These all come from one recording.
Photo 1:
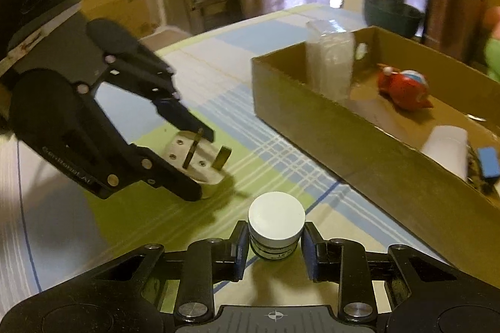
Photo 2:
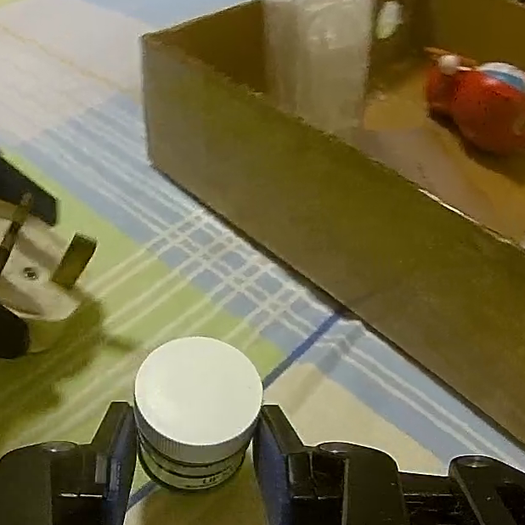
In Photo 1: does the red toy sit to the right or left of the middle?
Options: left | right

right

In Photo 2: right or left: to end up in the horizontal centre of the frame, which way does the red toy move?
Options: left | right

left

